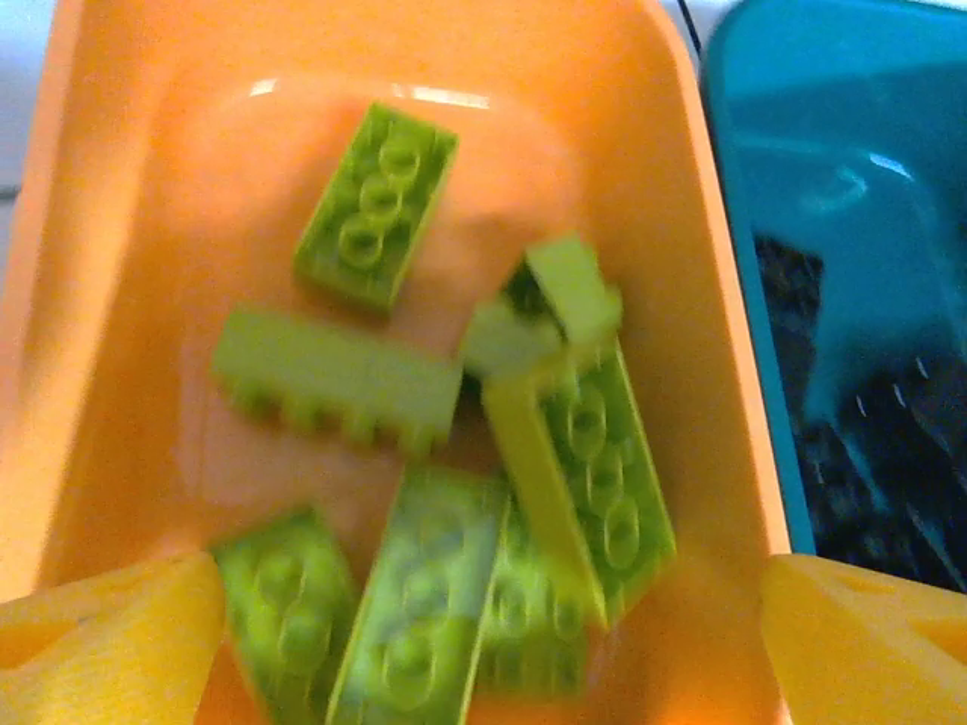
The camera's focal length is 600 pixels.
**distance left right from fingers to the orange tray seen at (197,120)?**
left 0.094 metres

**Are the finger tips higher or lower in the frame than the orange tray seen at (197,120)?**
lower

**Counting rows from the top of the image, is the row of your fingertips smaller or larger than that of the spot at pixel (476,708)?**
smaller

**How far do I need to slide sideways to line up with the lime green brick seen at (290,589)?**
left 0.052 metres

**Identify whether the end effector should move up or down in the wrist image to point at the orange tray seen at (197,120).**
up

